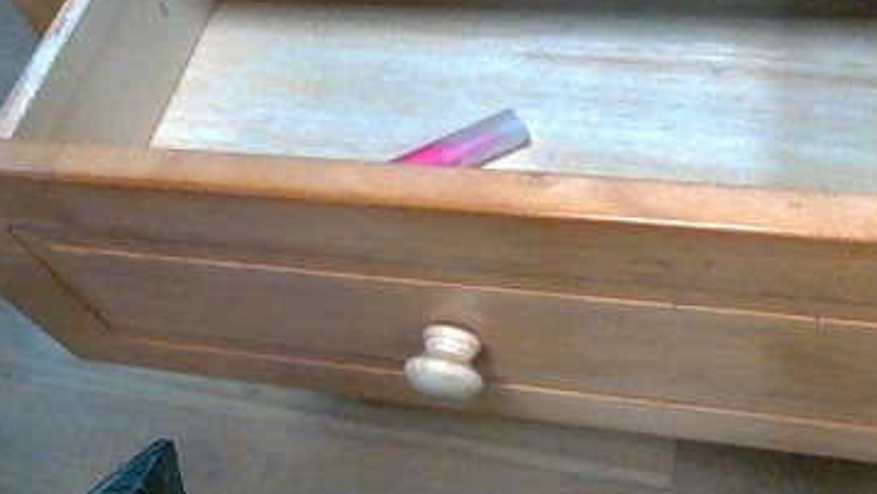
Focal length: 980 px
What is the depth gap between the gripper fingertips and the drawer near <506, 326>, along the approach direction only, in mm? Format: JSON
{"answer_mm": 170}
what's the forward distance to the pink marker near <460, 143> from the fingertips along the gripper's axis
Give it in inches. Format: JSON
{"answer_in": 10.9}
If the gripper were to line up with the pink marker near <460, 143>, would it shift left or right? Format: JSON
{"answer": "left"}
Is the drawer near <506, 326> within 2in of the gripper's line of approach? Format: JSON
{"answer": false}
